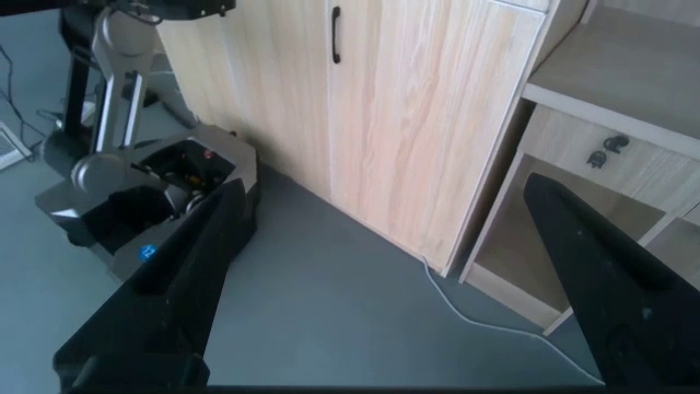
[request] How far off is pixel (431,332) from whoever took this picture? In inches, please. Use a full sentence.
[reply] The z-distance from the camera to pixel (431,332) is 40.0 in.
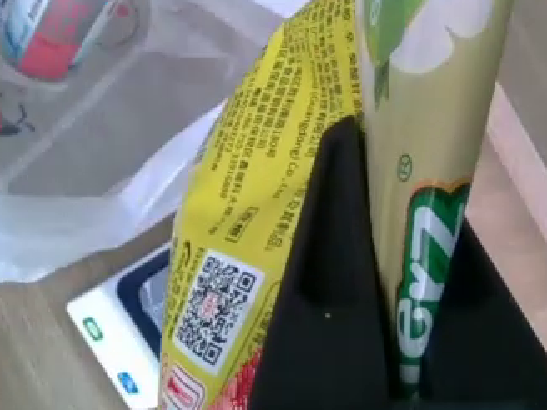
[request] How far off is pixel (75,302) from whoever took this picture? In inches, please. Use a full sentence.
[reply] The z-distance from the camera to pixel (75,302) is 15.4 in.
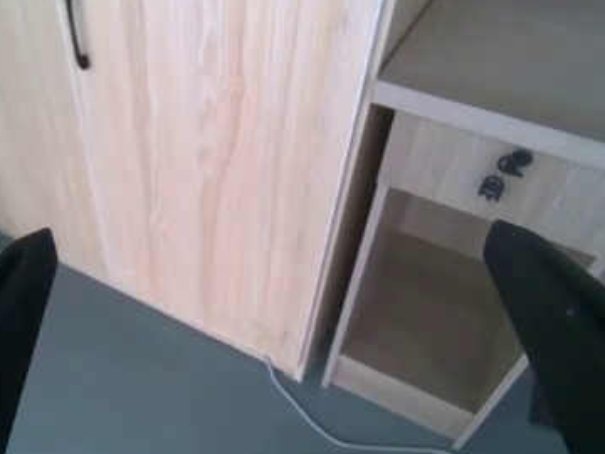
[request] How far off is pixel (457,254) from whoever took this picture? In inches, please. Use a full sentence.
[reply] The z-distance from the camera to pixel (457,254) is 48.8 in.
